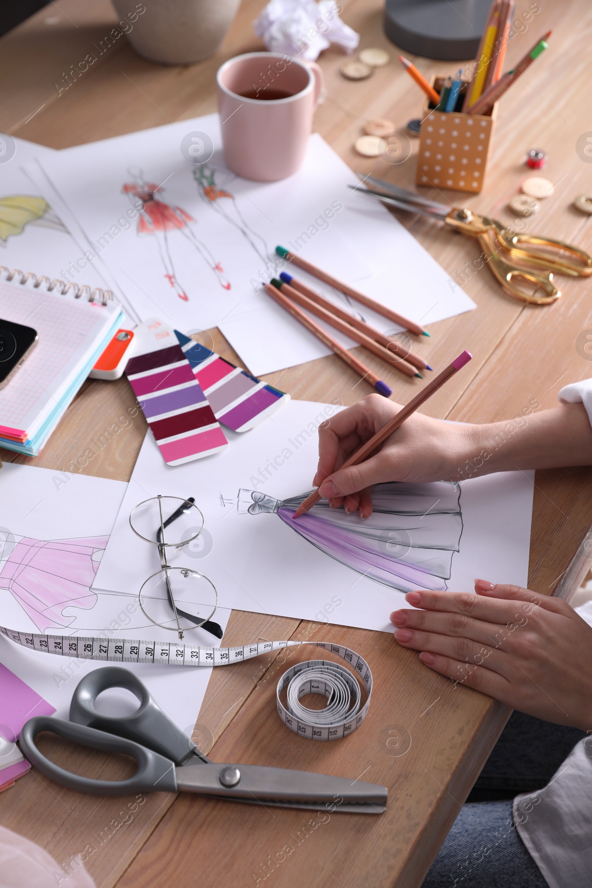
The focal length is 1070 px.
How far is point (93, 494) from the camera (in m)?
0.67
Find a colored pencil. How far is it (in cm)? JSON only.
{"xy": [392, 424], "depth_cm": 65.1}
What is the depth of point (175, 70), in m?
0.96
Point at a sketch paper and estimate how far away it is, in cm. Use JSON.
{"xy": [236, 239], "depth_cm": 81.3}
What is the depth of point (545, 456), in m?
0.68
